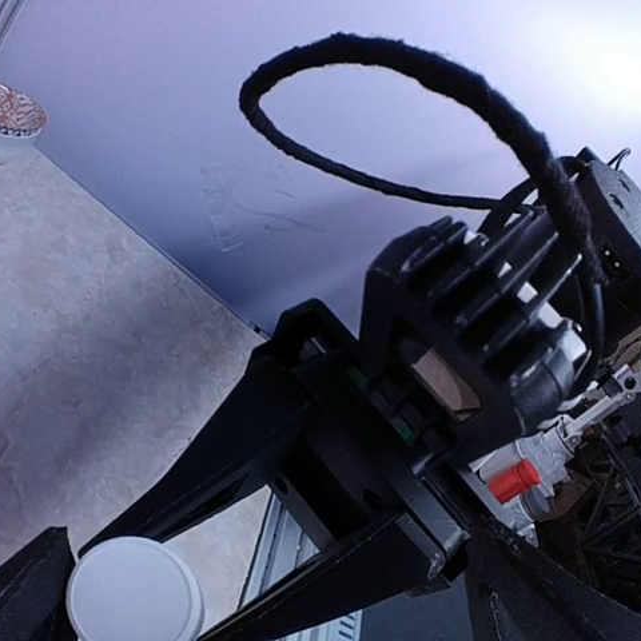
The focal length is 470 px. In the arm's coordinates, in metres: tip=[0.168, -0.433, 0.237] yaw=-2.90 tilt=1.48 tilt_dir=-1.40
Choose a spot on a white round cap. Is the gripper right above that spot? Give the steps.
White round cap: pixel (132, 590)
Going straight down, the gripper lands at: (271, 554)
Error right in the image ~ -0.023 m
Error up in the image ~ -0.011 m
Image right, in the arm's axes = (cos(yaw), sin(yaw)) = (cos(-2.90), sin(-2.90)) = (-0.971, -0.239)
Image up, in the arm's axes = (-sin(yaw), cos(yaw)) = (0.239, -0.971)
Move = error right * image right + error up * image up = -0.023 * (-0.971, -0.239) + (-0.011) * (0.239, -0.971) = (0.020, 0.016) m
Goal = tip + move = (0.168, -0.433) + (0.020, 0.016) = (0.188, -0.417) m
Distance to move = sqrt(0.020**2 + 0.016**2) = 0.026 m
Lined up (within 0.02 m)? 0.026 >= 0.02, so no
